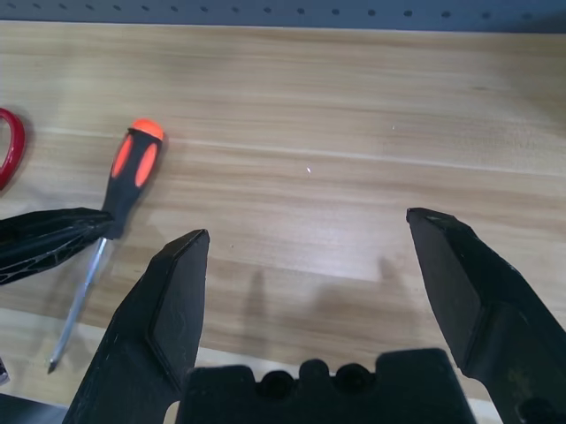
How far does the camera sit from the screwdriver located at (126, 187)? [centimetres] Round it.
I'd say 23 centimetres.

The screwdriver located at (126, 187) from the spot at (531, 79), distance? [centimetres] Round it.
About 29 centimetres, straight-line.

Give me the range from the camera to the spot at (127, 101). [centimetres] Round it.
Roughly 27 centimetres.

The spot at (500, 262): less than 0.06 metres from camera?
no

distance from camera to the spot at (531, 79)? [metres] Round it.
Roughly 0.24 metres.

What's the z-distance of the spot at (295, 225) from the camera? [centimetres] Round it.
Around 23 centimetres.

